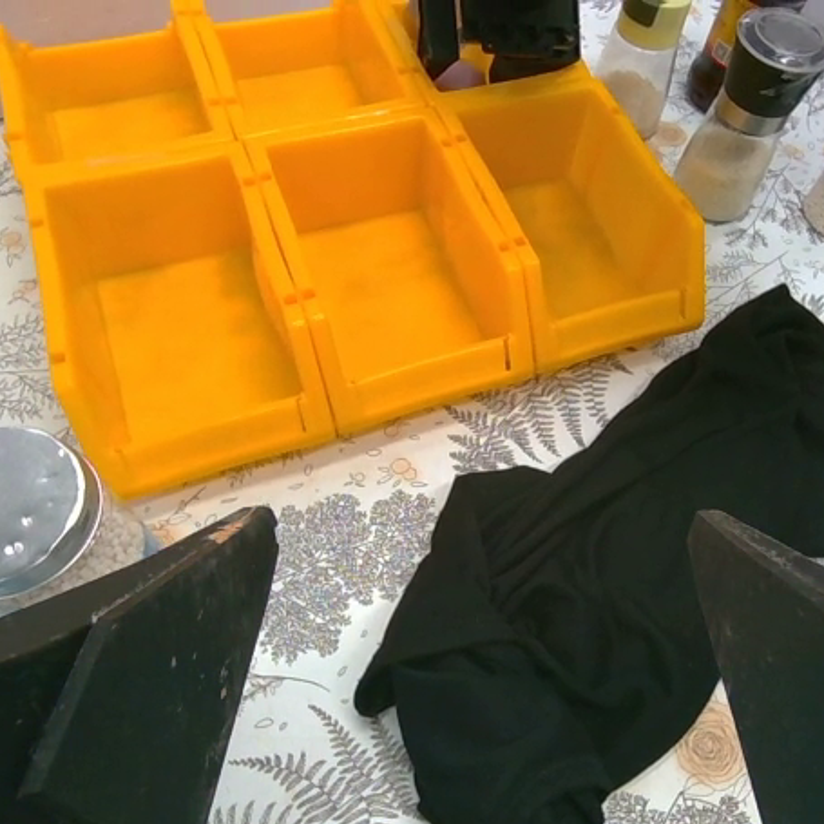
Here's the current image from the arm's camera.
Determine whether the silver lid at (x=9, y=497) is within 9 centimeters of the end-effector fingertips. True or false?
False.
Check the distance from my fingertips to the black cloth at (x=546, y=665). Use centimeters.
approx 21 centimeters
